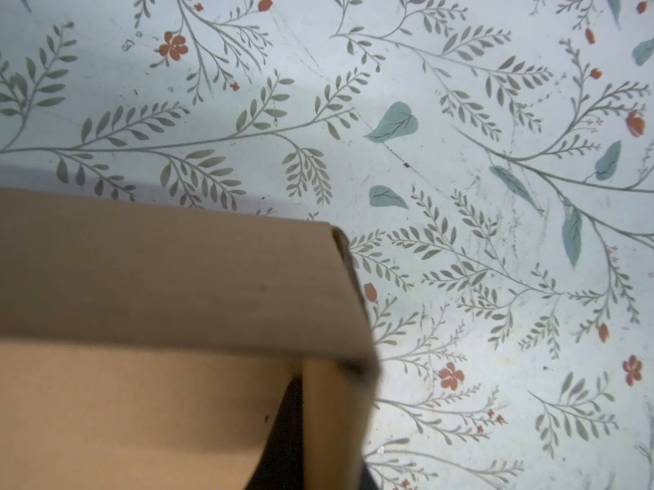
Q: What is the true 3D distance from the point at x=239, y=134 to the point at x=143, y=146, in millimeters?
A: They're about 44 millimeters apart.
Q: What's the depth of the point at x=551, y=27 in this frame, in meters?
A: Roughly 0.178 meters.
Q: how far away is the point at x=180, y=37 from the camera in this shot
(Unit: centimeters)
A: It's 12.8 centimeters away.
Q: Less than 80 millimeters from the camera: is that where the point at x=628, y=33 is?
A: No.
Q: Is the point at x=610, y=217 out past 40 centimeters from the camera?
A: No.
